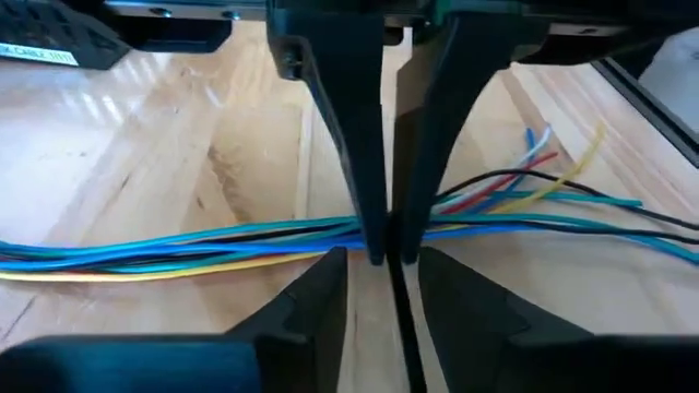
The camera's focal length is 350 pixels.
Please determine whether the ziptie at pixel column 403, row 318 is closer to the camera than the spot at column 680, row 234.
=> Yes.
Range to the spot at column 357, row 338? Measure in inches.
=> 4.8 in.
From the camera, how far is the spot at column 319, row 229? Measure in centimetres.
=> 14.7 cm.
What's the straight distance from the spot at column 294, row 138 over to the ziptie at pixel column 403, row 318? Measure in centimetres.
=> 11.2 cm.
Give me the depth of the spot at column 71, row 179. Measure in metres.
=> 0.167 m.
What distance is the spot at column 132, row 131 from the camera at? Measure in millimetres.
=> 193 mm.
